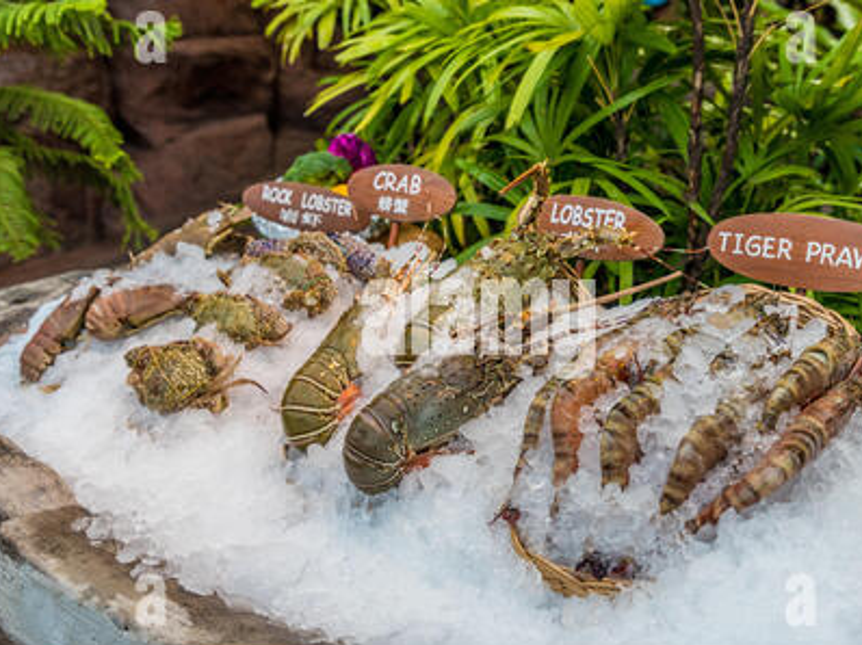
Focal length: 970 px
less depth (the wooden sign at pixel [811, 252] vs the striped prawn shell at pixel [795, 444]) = striped prawn shell
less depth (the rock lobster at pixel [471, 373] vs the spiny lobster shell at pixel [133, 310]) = rock lobster
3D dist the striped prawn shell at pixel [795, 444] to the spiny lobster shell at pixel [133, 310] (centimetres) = 69.9
